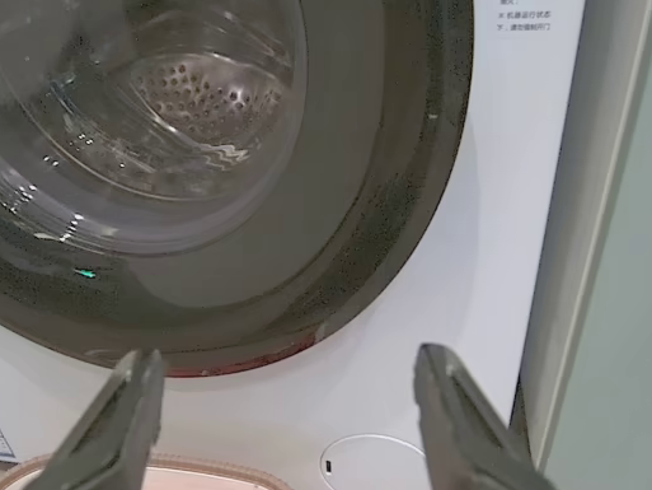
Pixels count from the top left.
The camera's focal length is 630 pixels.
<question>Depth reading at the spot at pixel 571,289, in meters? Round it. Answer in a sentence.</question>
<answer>I'd estimate 0.47 meters.</answer>
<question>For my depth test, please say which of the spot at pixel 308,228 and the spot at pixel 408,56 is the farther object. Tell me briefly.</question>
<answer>Looks like the spot at pixel 308,228.</answer>
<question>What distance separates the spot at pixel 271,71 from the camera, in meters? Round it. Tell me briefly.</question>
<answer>Roughly 0.41 meters from the viewpoint.</answer>
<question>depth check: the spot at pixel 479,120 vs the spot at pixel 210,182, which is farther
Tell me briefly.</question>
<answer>the spot at pixel 210,182</answer>
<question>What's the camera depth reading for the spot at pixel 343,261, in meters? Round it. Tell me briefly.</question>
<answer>Close to 0.42 meters.</answer>
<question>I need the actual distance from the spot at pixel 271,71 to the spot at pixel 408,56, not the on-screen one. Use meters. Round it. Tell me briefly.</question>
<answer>roughly 0.11 meters</answer>
